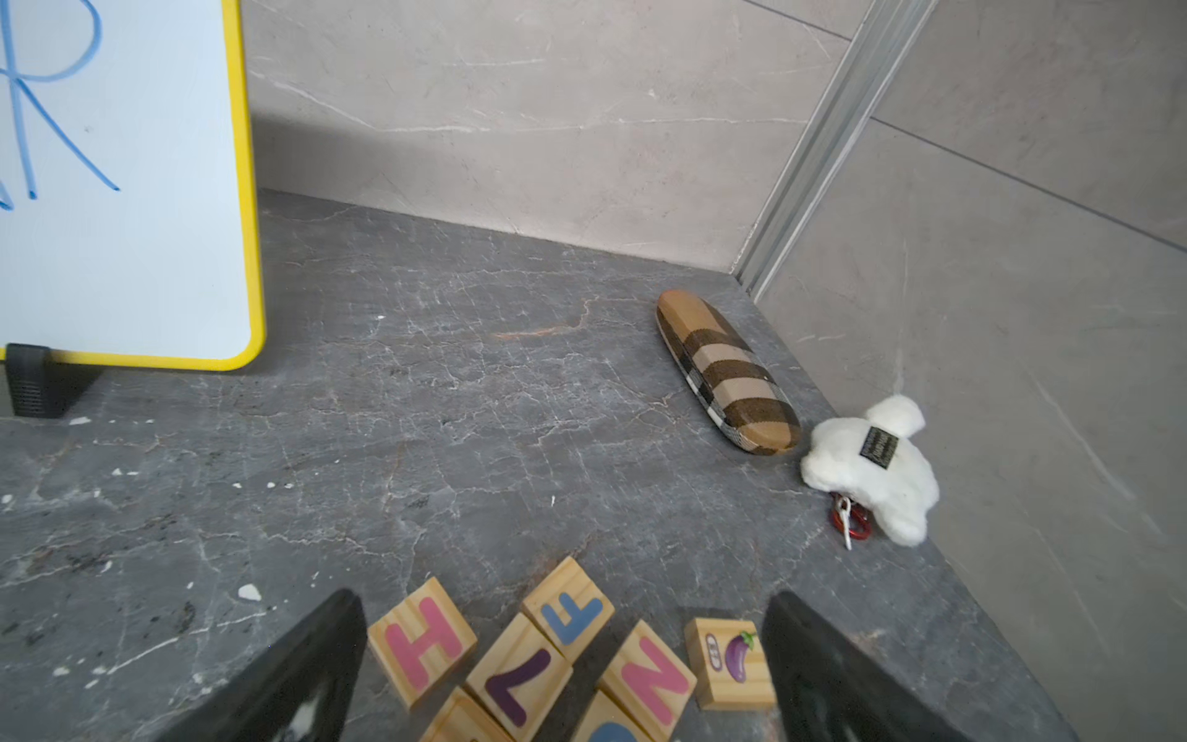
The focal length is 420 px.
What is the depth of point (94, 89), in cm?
16.8
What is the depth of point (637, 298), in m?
0.407
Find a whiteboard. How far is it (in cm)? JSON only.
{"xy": [130, 238], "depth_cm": 18.6}
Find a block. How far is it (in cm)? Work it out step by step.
Position in the image: (422, 637)
Endpoints: (394, 608), (446, 673)
Size in the image = √((446 − 394)² + (673 − 608)²) = 83 px
True size ≈ 3.0 cm
Distance = focal length × true size ÷ size in the image = 420 × 3.0 ÷ 83 = 15.2 cm
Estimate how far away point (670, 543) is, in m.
0.228
